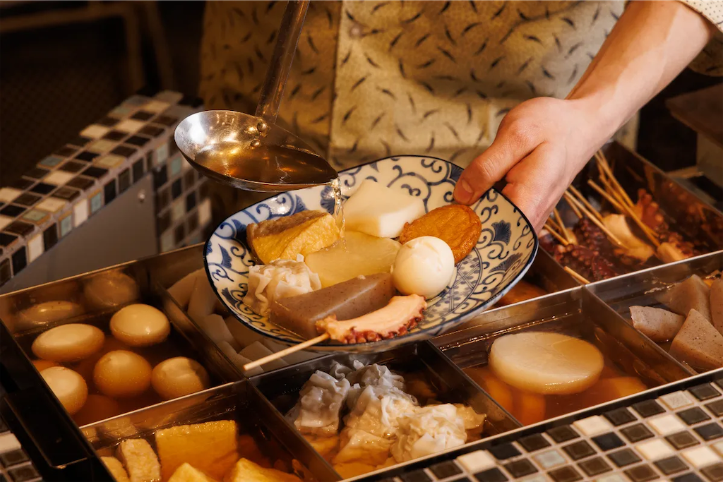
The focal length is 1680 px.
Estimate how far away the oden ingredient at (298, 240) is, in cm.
129.2
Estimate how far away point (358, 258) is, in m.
1.288
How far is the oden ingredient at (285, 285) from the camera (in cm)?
123.8
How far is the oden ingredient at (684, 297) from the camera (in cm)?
128.9
